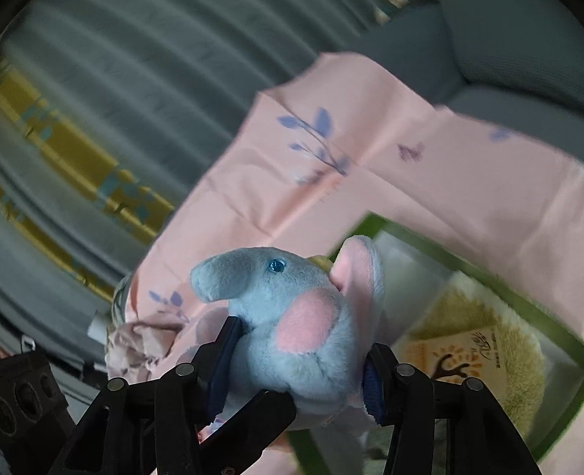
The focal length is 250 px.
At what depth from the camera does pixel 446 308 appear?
14.9 centimetres

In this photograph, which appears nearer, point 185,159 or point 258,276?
point 258,276

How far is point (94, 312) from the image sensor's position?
1091mm

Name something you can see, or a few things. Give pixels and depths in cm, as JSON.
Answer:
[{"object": "printed card tag", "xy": [456, 358], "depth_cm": 11.8}, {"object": "elephant", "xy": [296, 318], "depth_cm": 9.3}, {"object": "cream fluffy plush", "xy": [492, 322], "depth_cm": 11.9}]

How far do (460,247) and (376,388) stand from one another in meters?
0.226

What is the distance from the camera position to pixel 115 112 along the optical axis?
72.3 centimetres

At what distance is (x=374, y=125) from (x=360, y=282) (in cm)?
45.8

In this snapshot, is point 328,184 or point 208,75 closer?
point 328,184

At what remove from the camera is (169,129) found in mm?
829

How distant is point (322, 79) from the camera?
18.25 inches

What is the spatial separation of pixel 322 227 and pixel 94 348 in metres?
1.811

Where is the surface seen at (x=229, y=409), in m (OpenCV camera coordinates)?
(-0.029, 0.076, 0.089)

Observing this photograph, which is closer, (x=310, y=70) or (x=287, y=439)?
(x=287, y=439)

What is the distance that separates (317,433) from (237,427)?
0.540 feet

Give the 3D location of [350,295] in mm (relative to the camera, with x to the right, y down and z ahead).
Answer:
(26, 26, 106)

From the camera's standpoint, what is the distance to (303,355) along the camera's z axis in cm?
8.7

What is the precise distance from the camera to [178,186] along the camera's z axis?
3.111 ft

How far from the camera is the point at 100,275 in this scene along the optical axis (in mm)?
946
